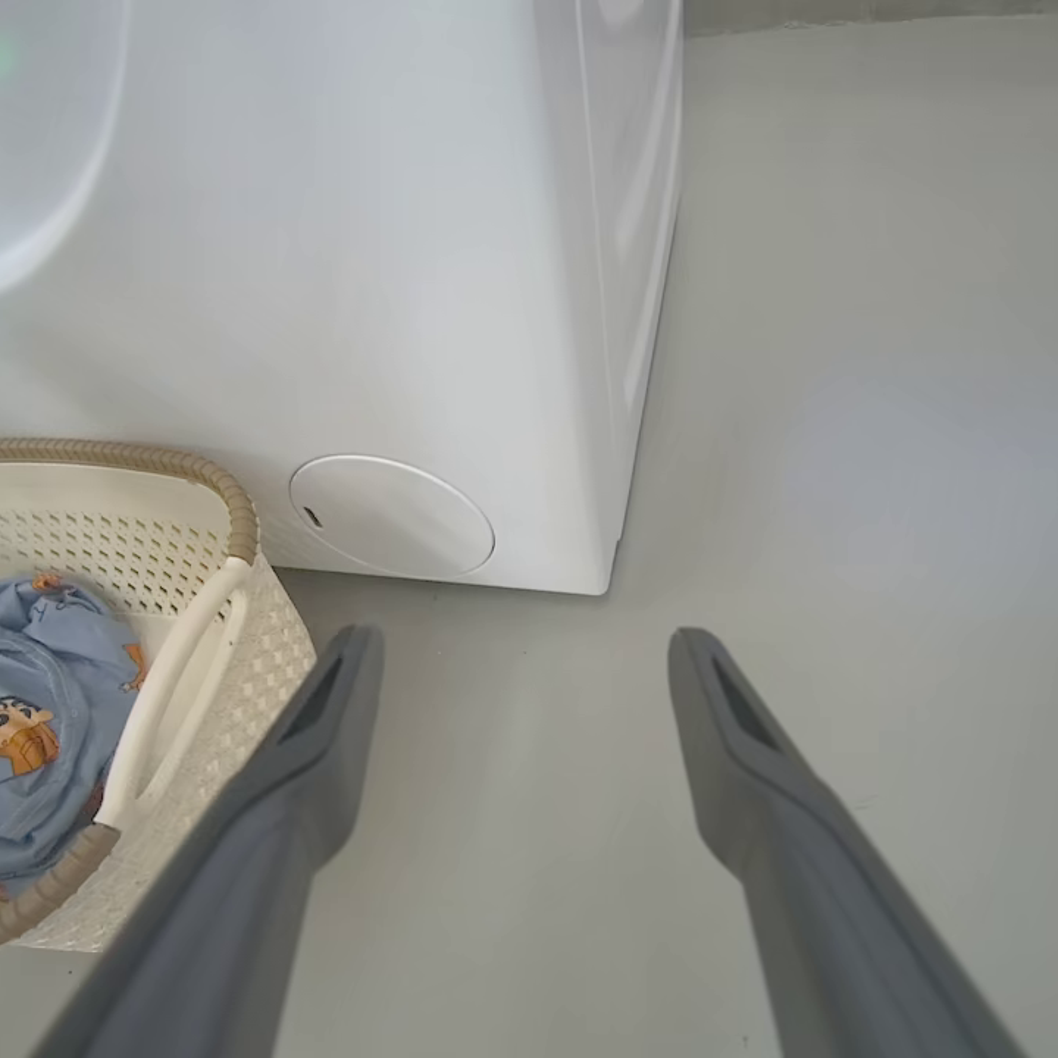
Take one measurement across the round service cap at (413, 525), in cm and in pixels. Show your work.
True span ≈ 10.8 cm
Opposite edges: (291, 479), (490, 555)
Span in pixels = √((490 − 291)² + (555 − 479)²) = 213 px
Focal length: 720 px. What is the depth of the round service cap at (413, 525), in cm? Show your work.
Depth = focal length × true span / span in pixels = 720 × 10.8 / 213 = 36.5 cm
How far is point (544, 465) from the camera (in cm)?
30.4
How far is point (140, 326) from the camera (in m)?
0.284
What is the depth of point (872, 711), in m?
0.345
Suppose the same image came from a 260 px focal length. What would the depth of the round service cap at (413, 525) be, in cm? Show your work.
Depth = focal length × true span / span in pixels = 260 × 10.8 / 213 = 13.2 cm
